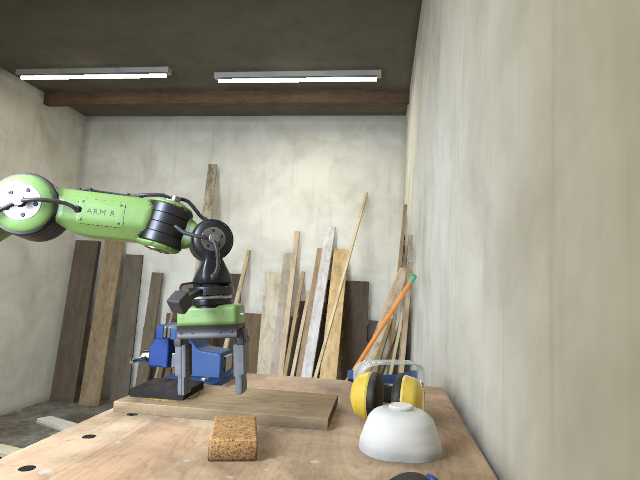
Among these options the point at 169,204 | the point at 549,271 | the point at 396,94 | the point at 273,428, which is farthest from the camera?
the point at 396,94

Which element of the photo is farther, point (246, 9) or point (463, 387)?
point (246, 9)

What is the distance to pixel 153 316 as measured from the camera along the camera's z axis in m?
4.121

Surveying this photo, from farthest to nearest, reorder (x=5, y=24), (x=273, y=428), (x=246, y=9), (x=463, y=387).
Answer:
(x=5, y=24)
(x=246, y=9)
(x=463, y=387)
(x=273, y=428)

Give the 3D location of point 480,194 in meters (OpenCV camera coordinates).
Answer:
(0.268, -0.076, 0.785)

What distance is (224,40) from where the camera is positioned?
2.943 m

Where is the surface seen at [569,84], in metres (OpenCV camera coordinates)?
(0.220, -0.137, 0.414)

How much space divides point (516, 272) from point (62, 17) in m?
3.116

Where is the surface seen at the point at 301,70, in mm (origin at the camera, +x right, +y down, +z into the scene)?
(-130, -1193, 3311)

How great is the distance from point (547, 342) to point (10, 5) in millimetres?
3286

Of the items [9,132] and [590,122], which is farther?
[9,132]

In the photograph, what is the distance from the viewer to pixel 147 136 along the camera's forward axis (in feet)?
14.386

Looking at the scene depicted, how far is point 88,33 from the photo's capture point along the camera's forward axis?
293.3 cm

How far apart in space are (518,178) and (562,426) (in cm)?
28.4

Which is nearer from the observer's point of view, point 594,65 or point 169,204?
point 594,65

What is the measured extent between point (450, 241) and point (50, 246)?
3.962 m

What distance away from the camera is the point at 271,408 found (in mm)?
806

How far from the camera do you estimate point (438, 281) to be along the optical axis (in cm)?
133.0

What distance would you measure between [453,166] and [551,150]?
0.668m

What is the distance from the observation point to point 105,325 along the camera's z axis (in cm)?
408.8

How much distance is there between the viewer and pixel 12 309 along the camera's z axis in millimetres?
3674

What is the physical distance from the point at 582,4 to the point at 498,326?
1.304 ft

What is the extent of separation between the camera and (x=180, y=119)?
4.358 m
